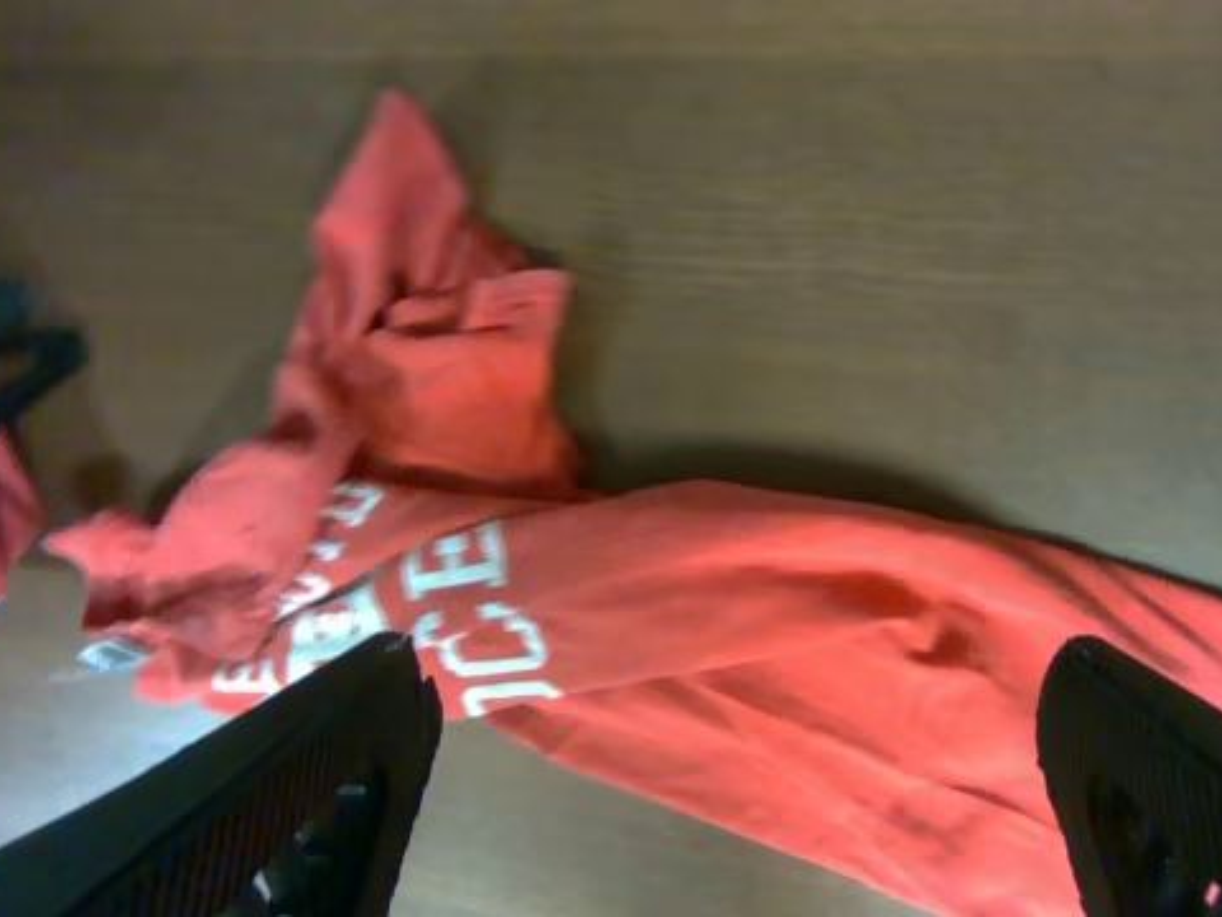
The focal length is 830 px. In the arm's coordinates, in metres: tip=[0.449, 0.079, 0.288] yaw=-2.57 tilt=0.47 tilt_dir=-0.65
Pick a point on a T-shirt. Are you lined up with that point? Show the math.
T-shirt: pixel (759, 650)
Spot straight below the gripper: (844, 542)
Offset right in the picture ≈ -0.038 m
Offset up in the picture ≈ -0.050 m
Picture right, in the arm's axes = (cos(yaw), sin(yaw)) = (cos(-2.57), sin(-2.57)) = (-0.841, -0.541)
Picture up, in the arm's axes = (-sin(yaw), cos(yaw)) = (0.541, -0.841)
Move = offset right × picture right + offset up × picture up = -0.038 × (-0.841, -0.541) + (-0.050) × (0.541, -0.841) = (0.005, 0.063) m
Goal = tip + move = (0.449, 0.079) + (0.005, 0.063) = (0.454, 0.142) m
Length of the move = √(0.005² + 0.063²) = 0.063 m
Lined up (within 0.02 m)? 0.063 ≥ 0.02, so no
